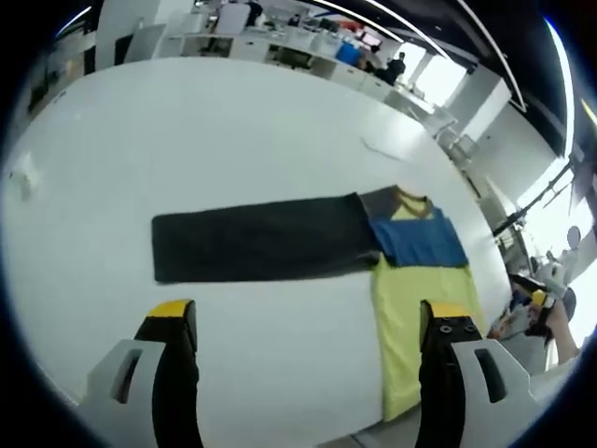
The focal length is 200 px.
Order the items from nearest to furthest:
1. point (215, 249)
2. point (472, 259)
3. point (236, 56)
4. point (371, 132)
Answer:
point (215, 249) → point (472, 259) → point (371, 132) → point (236, 56)

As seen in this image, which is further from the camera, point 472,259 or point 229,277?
point 472,259

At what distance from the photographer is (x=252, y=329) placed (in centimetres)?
18.1

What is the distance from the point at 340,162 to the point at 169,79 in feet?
2.056

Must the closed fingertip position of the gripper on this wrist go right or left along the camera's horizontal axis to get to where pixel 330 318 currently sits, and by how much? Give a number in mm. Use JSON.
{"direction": "right", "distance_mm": 31}

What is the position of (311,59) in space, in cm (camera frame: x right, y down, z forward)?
(6.6, -253.5, 241.2)

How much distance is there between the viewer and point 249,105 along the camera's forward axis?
0.427 meters

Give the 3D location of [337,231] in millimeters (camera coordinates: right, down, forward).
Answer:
(45, 19, 293)

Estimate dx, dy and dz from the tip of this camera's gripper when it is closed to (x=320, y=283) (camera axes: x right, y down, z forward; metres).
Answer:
(0.019, 0.031, 0.115)

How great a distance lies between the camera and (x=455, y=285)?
1.080 ft

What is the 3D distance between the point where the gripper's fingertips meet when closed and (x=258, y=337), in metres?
0.104

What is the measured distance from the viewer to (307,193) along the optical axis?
0.318 meters

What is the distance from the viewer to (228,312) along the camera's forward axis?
0.596 ft

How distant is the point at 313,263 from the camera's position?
251mm

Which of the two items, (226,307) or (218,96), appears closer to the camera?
(226,307)

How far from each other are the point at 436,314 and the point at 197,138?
402mm

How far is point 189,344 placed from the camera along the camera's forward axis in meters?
0.067

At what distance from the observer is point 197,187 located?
0.250 m

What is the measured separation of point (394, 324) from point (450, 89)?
6252 mm

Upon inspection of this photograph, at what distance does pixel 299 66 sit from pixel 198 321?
3371mm

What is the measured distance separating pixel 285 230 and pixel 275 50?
129.51 inches

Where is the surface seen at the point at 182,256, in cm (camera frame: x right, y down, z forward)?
(-14.3, 4.4, 19.3)

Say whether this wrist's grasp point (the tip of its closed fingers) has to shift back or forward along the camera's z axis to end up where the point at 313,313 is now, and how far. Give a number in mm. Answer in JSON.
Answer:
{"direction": "forward", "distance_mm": 90}

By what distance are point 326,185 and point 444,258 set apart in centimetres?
30.9

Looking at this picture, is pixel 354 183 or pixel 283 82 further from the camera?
pixel 283 82

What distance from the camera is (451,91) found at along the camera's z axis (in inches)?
136.59

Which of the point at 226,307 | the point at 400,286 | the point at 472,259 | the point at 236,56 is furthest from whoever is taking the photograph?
the point at 236,56
